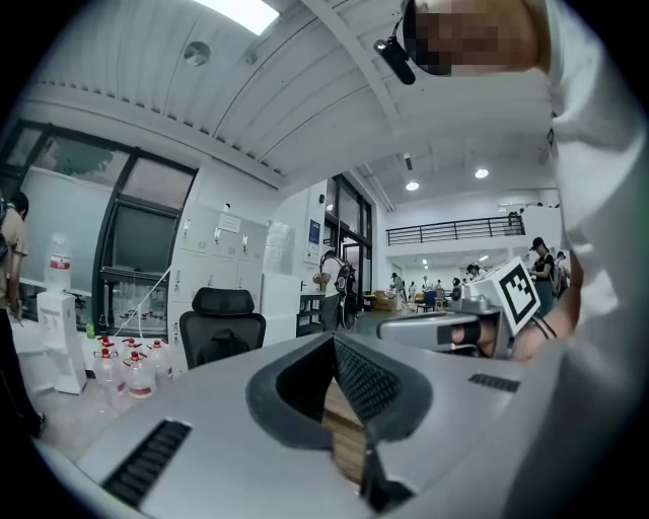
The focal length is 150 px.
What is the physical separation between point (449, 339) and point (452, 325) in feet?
0.042

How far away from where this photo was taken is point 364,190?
5.608 m

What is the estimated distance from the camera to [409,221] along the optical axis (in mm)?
6334

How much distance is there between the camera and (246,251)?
1519mm

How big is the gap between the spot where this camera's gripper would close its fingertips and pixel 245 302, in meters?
0.924

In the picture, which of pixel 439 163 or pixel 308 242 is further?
pixel 439 163

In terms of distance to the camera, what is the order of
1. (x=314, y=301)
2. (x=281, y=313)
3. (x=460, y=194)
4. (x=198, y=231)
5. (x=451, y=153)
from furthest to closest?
1. (x=460, y=194)
2. (x=451, y=153)
3. (x=314, y=301)
4. (x=281, y=313)
5. (x=198, y=231)

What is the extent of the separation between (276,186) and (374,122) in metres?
1.703

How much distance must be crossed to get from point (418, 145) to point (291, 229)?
1.849 meters

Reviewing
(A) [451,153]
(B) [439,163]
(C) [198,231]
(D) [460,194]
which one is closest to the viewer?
(C) [198,231]

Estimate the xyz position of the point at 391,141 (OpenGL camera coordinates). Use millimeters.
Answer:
(681, 1231, -1295)

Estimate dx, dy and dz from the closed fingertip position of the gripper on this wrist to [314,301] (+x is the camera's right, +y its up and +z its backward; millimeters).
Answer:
(-234, -769, -2784)

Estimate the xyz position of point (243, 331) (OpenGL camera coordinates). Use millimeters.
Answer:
(-526, -465, -853)

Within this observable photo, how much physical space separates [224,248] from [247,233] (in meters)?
0.307

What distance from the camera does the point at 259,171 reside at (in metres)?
2.015

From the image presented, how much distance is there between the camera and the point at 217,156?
1515 mm

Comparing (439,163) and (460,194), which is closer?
(439,163)

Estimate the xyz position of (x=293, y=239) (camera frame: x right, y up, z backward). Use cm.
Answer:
(-47.1, 27.9, -214.8)

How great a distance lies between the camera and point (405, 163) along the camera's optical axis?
4660 millimetres

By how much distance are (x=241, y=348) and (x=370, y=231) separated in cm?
638.0

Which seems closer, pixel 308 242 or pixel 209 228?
pixel 209 228

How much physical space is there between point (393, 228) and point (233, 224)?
6.726 m

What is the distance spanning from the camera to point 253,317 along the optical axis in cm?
91.4

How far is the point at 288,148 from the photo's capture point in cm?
175.9

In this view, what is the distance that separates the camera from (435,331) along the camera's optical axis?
120mm

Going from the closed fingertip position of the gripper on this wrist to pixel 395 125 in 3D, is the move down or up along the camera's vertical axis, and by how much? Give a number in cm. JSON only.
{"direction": "up", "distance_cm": 136.0}

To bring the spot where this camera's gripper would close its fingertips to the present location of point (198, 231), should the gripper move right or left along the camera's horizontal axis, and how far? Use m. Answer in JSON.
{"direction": "left", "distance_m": 1.160}
